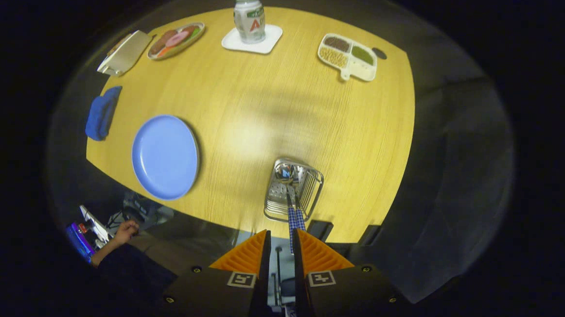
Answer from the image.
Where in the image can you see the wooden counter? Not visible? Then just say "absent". <270, 111>
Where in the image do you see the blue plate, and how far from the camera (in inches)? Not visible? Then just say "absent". <165, 157>, 11.9 in
